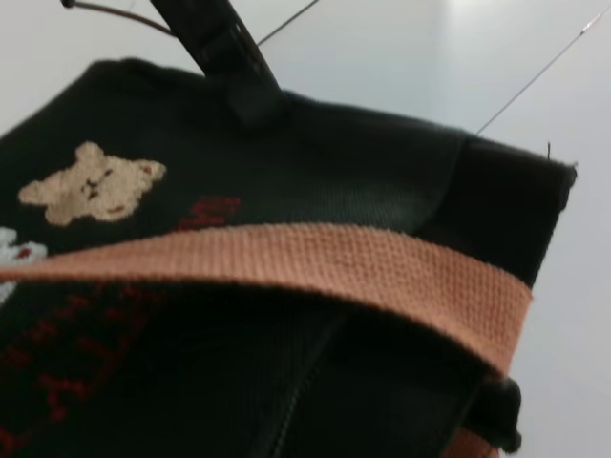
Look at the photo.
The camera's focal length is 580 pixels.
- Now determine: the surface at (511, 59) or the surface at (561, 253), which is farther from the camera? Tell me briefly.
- Looks like the surface at (511, 59).
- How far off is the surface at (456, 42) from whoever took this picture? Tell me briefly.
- 78.6 cm or so.
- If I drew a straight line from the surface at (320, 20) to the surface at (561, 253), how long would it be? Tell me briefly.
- Approximately 49.7 cm.
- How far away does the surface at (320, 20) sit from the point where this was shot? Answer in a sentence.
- I'd say 86.3 cm.
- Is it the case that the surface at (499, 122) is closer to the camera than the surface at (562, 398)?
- no
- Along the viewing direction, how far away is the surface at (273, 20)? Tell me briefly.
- About 87.0 cm from the camera.
